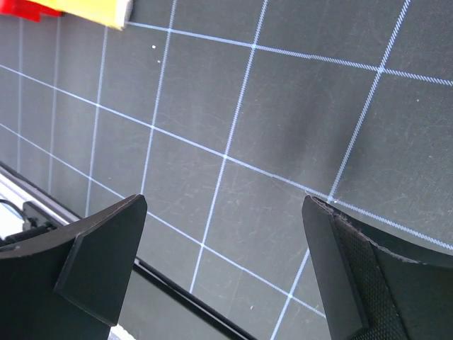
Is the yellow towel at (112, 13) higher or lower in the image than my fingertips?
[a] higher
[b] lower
[a]
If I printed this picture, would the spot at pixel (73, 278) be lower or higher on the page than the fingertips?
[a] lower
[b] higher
[a]
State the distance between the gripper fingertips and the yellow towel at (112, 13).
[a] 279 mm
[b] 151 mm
[a]
